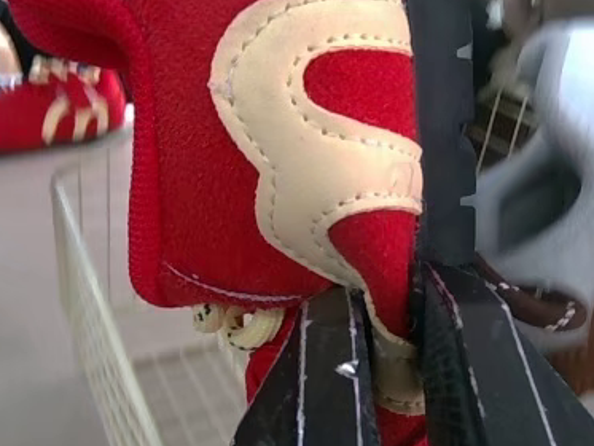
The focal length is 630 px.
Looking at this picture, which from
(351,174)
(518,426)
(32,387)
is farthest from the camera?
(32,387)

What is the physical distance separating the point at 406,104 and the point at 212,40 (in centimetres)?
2.9

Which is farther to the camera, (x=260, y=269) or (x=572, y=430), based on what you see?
(x=260, y=269)

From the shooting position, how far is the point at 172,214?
9.8 cm

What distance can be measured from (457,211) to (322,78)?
0.042 meters

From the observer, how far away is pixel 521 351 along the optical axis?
69 mm

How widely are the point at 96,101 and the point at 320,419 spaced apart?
0.569m

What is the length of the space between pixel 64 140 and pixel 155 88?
523mm

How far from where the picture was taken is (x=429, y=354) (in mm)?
77

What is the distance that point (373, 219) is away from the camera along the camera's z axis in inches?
3.37

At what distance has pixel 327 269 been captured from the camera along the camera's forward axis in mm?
90

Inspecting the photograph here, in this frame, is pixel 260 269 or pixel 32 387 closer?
pixel 260 269

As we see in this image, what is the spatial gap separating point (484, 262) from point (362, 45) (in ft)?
0.183

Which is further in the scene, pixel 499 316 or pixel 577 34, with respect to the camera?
pixel 577 34

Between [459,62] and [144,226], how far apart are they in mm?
63

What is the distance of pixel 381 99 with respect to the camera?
0.088 metres

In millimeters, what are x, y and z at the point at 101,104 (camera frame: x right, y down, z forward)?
(-179, -109, 587)

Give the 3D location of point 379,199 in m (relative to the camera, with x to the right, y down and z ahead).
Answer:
(0.012, -0.003, 0.086)

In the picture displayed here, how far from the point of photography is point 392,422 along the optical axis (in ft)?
0.306

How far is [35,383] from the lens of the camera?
316 millimetres

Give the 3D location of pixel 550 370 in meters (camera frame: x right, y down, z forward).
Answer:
(0.028, 0.016, 0.067)

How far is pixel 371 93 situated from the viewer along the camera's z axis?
0.286 feet

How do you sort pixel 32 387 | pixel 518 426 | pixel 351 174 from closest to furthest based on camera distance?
pixel 518 426 < pixel 351 174 < pixel 32 387
